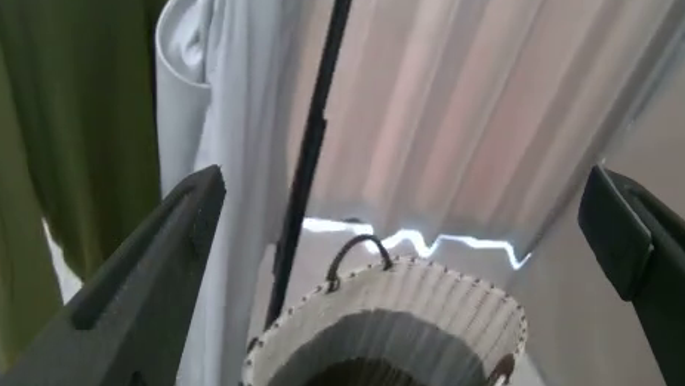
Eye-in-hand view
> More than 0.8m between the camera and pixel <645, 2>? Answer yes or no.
Yes.
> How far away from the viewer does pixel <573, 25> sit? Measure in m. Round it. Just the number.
1.4
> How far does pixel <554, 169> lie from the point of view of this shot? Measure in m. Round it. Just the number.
1.7
